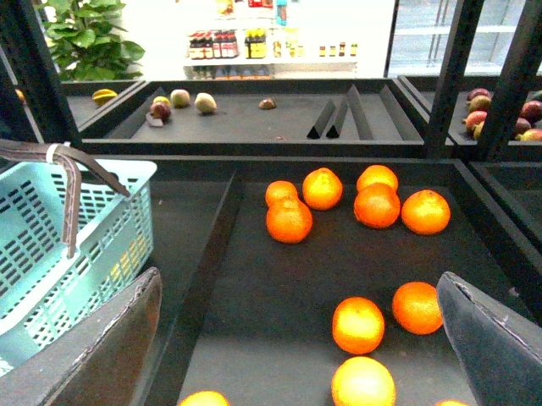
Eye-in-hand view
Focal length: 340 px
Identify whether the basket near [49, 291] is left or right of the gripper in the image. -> Left.
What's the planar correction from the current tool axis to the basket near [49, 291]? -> 25.8 cm to the left, then 20.0 cm down.
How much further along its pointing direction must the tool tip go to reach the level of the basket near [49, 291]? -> 20.0 cm.
